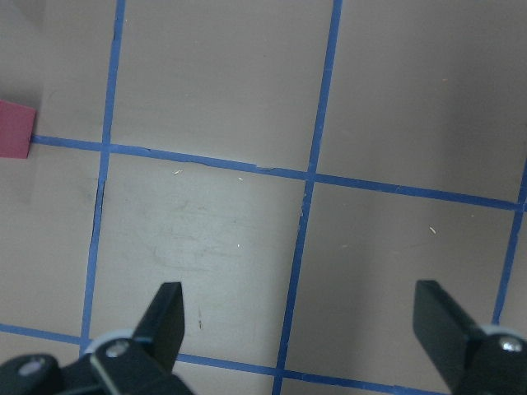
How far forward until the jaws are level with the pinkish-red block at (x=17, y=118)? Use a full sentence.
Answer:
Depth-wise, along the approach, the pinkish-red block at (x=17, y=118) lies in front of the fingers by 0.272 m.
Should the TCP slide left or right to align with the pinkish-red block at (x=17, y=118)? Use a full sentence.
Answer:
To reach the pinkish-red block at (x=17, y=118), the hand has to go left.
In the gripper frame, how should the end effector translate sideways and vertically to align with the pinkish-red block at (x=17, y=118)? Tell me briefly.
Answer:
It's 0.293 m left and 0.068 m up.
